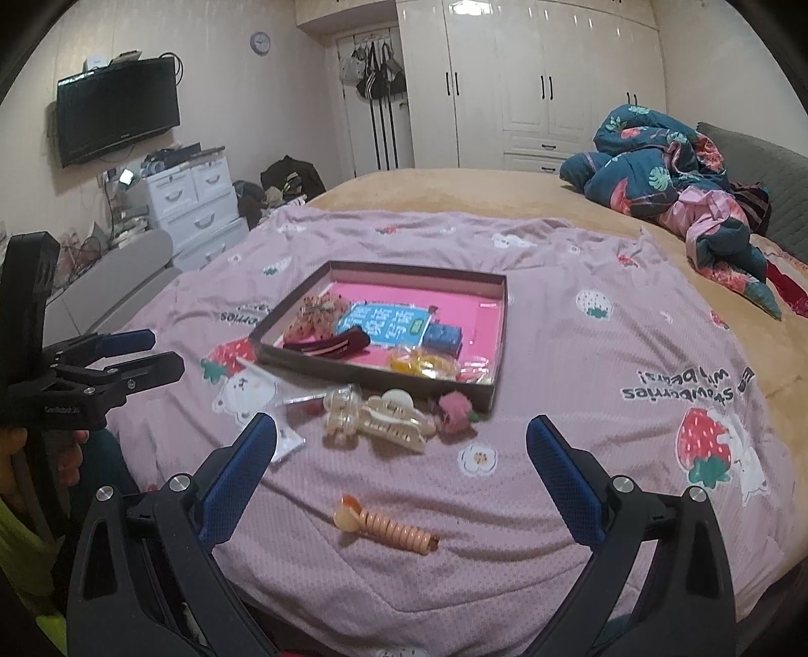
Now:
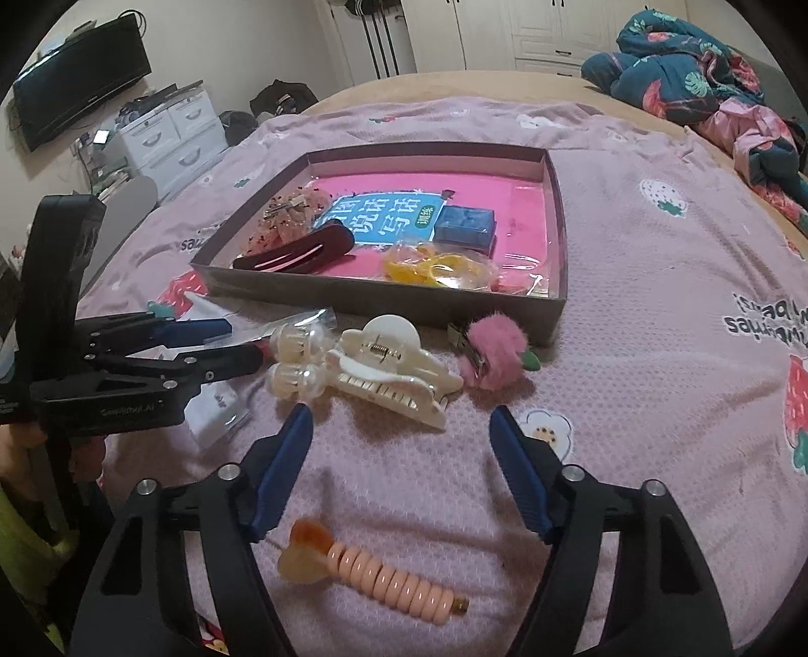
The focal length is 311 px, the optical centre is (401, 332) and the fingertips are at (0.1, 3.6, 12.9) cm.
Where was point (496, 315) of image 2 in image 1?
[455, 392]
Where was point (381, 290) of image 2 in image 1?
[388, 376]
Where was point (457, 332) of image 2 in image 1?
[433, 402]
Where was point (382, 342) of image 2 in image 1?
[393, 404]
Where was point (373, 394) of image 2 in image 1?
[385, 433]
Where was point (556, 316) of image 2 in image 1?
[491, 394]
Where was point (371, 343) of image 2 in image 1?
[387, 404]
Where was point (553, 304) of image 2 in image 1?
[489, 387]
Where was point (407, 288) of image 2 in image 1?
[404, 376]
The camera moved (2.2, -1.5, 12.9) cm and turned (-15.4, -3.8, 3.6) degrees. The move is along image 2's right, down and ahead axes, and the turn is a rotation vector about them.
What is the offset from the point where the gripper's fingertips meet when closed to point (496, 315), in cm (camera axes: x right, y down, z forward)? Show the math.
Match in image 1: (455, 392)
Lens distortion: small
Corrected for the turn = (455, 392) rotated by (15.4, 3.8, -3.6) degrees = (477, 304)
Disparity in x = 477 - 496 = -19 px
Pixels from centre = 477 - 401 = 76 px
Depth = (focal length * move right - pixels from centre * move ahead) / disparity = (311 * 2.2 - 76 * 12.9) / (-19) = (684.2 - 980.4) / (-19) = -296.2 / (-19) = 15.6 cm
Right of the camera: about 5.0 cm
Down from the camera: about -0.9 cm
Offset = (right, down, depth) - fingertips = (5.0, -0.9, 15.6) - (0.1, 3.6, 12.9) = (4.9, -4.5, 2.7) cm
Is that point where the fingertips would close? no
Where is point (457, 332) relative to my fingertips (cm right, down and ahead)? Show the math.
Match in image 1: (433, 402)
Lens distortion: too large to triangulate
Estimated depth: about 16.9 cm
Right of the camera = (x - centre x) * depth / focal length = (457 - 401) * 16.9 / 311 = 3.0 cm
Down from the camera = (y - centre y) * depth / focal length = (332 - 332) * 16.9 / 311 = 0.0 cm
Offset = (right, down, depth) - fingertips = (3.0, 0.0, 16.9) - (0.1, 3.6, 12.9) = (2.9, -3.6, 4.0) cm
Is that point where the fingertips would close? no
